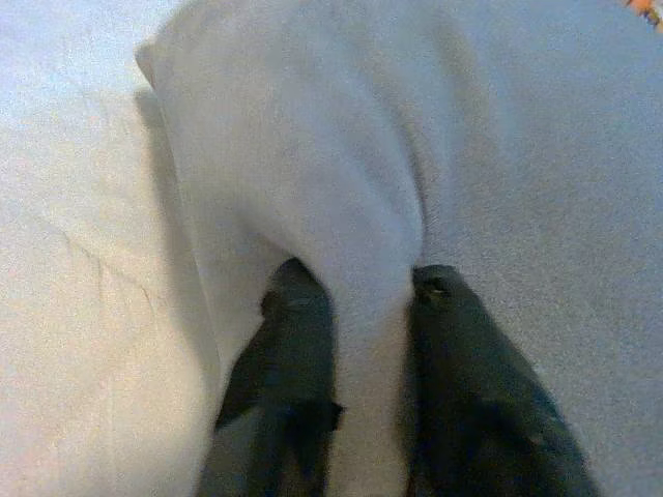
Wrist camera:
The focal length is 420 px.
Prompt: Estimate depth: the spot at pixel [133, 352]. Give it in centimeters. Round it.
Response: 20 centimeters

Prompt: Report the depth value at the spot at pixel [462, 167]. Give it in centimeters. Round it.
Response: 10 centimeters

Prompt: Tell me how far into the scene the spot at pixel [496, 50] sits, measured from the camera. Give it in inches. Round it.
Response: 5 inches

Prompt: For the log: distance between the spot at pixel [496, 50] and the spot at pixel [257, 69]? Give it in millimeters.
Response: 69 millimeters

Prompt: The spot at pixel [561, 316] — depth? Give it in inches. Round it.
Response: 4 inches

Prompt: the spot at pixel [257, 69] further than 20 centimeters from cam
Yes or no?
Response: No

